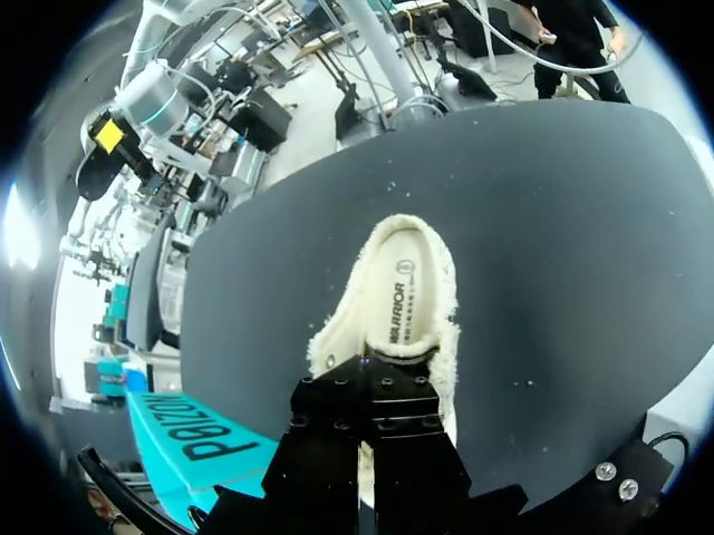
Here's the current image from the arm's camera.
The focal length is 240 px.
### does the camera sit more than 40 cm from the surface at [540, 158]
no

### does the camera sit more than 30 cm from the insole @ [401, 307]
no

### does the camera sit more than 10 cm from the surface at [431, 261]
yes

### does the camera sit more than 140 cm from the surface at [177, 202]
yes

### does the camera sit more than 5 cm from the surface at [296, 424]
yes

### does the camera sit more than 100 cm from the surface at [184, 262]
yes

